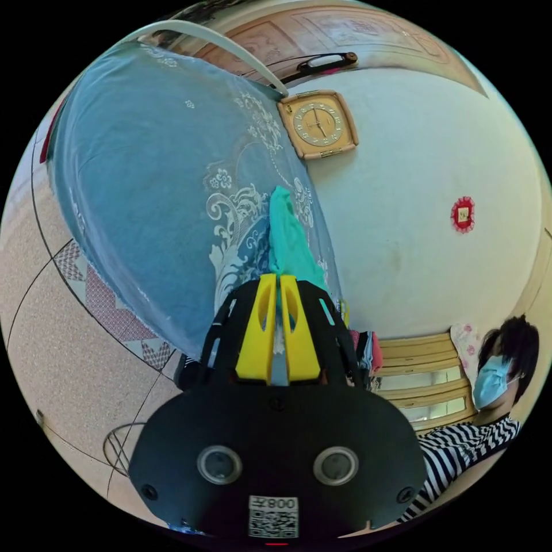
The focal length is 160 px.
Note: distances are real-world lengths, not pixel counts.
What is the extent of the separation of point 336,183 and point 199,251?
1.059 m

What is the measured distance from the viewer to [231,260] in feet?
0.881

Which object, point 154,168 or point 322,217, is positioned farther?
point 322,217

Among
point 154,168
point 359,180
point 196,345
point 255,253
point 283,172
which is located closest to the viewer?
point 154,168

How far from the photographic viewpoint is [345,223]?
1.085 m

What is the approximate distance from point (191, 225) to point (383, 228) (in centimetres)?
125.0

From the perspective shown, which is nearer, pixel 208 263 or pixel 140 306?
pixel 140 306

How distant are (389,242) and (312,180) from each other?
746 mm

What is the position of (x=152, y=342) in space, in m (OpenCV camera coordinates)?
(-0.559, 0.281, 0.555)

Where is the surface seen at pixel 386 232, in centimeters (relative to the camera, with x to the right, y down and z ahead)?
(81.6, -35.4, 101.4)

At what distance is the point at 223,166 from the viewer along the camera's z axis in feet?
0.862

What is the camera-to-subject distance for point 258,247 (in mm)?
340

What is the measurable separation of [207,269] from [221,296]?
0.048 m

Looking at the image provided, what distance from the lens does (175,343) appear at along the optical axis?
20.7 centimetres

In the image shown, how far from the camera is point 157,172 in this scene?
0.476 ft

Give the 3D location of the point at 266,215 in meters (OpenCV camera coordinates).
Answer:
(-0.029, -0.167, 0.397)

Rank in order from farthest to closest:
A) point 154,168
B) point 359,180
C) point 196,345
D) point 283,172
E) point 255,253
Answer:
point 359,180
point 283,172
point 255,253
point 196,345
point 154,168

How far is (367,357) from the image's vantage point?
51.38 inches

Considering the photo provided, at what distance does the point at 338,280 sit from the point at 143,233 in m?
1.404

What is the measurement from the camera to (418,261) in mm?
1042

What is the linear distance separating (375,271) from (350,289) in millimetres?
305

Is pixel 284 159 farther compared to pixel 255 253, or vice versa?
pixel 284 159

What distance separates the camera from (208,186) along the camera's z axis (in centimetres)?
22.9
